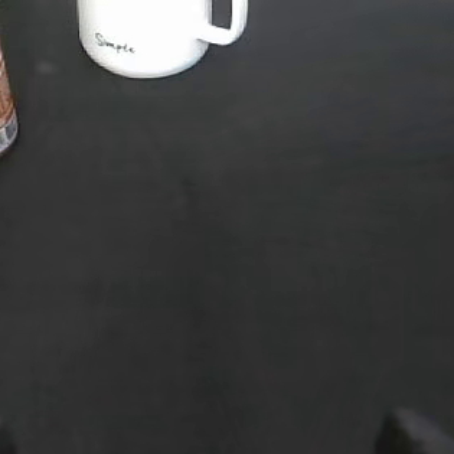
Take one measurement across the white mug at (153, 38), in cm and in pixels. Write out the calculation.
Real size ≈ 9.8 cm
Edge pixels: (81, 38), (237, 38)
Apparent size = 237 − 81 = 156 px
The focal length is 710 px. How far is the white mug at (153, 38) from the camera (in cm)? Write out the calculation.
Depth = focal length × real size / apparent size = 710 × 9.8 / 156 = 44.6 cm
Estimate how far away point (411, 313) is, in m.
0.342
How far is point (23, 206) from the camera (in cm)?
37.7
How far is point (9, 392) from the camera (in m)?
0.311
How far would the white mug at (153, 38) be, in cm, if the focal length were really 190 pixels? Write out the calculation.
Depth = focal length × real size / apparent size = 190 × 9.8 / 156 = 11.9 cm
